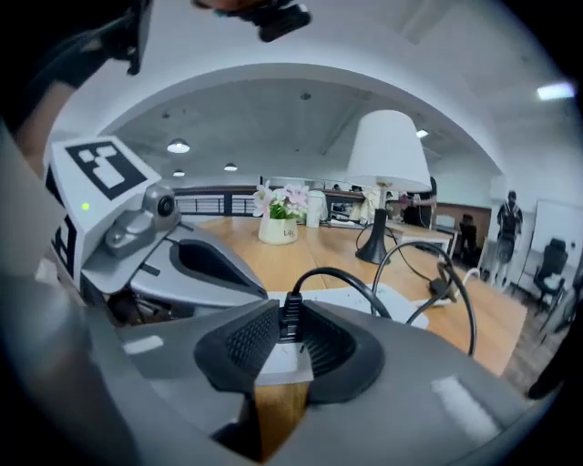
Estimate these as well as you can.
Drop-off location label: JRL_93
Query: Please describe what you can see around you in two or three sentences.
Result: A gripper's dark jaws are in the foreground, holding a black cable end above a wooden table. On the table are a lamp with a white shade and a pot of pink and white flowers, and another gripper with black-and-white markers is on the left. Behind them is a large indoor room with ceiling lights, an office chair and a standing figure on the right.
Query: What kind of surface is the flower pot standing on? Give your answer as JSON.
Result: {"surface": "wooden table"}
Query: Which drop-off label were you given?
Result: JRL_93
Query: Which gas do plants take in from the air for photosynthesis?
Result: Carbon dioxide
Query: I'd like the distance from the camera to the plug located at 290,318. Report lengths in centimetres.
Result: 10.2 centimeters
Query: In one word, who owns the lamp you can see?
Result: Unknown
